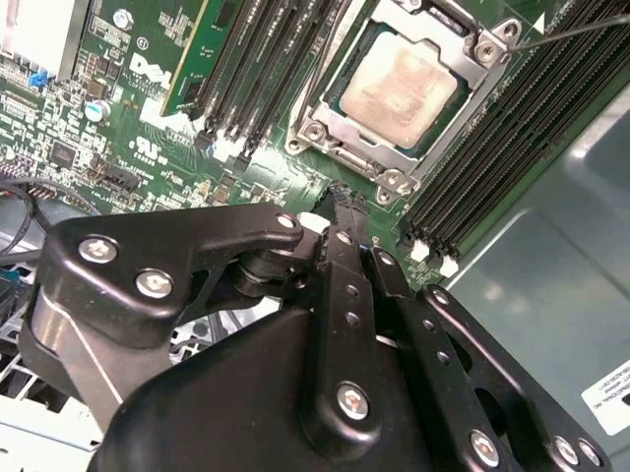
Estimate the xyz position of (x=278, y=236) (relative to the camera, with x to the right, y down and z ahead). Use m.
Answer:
(-0.010, 0.001, 0.108)

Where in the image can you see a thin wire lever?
[581,29]

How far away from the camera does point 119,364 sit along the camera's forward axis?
0.207 ft

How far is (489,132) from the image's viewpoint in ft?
0.627

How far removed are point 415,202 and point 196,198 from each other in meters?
0.120

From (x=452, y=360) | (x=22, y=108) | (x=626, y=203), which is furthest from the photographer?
(x=22, y=108)

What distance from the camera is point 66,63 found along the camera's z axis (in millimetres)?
174

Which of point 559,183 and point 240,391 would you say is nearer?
point 240,391

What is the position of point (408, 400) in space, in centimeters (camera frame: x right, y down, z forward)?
(1.9, 3.3, 7.7)

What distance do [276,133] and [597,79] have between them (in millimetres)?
152

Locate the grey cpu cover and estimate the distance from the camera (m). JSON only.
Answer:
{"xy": [438, 147], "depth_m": 0.195}

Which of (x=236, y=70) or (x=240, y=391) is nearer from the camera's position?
(x=240, y=391)

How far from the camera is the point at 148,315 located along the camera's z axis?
6.4 cm

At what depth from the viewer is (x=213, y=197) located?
0.213 meters

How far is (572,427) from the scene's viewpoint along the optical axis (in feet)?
0.290

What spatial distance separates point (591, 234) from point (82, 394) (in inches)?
7.37

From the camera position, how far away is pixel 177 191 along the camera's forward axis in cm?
21.3

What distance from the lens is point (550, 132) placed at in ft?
0.623

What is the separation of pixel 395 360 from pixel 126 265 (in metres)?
0.059
